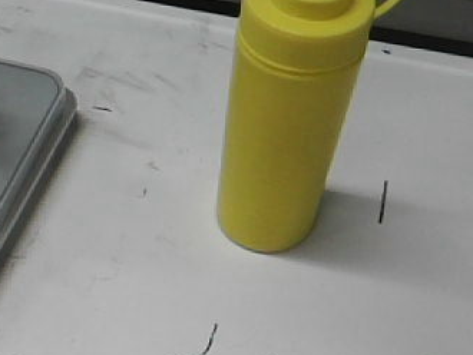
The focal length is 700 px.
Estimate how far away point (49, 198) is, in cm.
47.1
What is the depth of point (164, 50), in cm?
56.3
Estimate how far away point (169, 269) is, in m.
0.44
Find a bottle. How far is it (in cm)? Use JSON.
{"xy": [304, 22], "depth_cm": 31.5}
